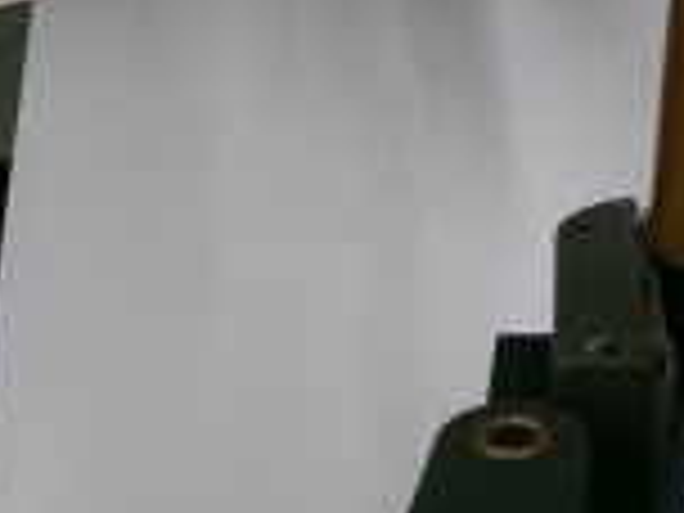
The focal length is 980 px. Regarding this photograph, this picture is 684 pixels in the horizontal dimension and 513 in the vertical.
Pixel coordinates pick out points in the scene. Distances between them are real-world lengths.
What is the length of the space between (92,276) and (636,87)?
0.145 m

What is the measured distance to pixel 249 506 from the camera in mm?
224

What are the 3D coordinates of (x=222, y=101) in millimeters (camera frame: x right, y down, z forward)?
(-31, -43, 281)

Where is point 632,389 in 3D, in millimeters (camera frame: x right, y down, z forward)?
(22, 10, 72)

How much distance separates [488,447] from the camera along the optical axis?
69 mm

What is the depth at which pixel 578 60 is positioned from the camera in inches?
9.83

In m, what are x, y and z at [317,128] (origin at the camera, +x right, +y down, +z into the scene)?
(-0.005, -0.034, 0.267)

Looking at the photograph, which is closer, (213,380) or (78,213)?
(213,380)

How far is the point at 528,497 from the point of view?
0.063 m

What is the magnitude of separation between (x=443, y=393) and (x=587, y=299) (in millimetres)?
140

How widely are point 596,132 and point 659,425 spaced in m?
0.176

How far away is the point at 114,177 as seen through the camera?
0.280 m

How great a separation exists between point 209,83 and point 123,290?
0.208 ft

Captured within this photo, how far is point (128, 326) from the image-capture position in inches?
10.09

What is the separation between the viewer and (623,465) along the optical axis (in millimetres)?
73

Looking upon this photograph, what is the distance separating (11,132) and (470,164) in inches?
39.57

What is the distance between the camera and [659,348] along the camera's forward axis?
0.241 ft

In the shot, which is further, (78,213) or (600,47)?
(78,213)

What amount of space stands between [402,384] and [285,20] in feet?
0.391

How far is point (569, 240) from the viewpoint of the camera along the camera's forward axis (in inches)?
3.73
